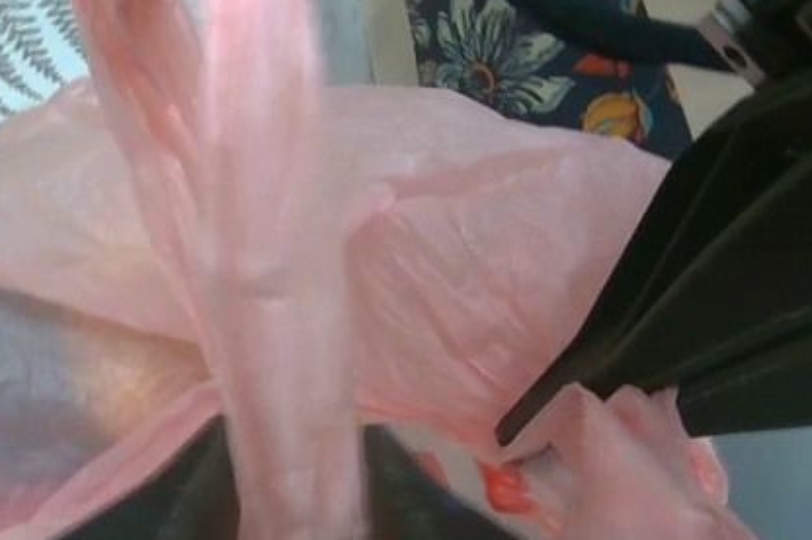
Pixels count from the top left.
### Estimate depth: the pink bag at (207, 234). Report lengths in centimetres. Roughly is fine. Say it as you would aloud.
Twelve centimetres

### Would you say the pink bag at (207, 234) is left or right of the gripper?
Left

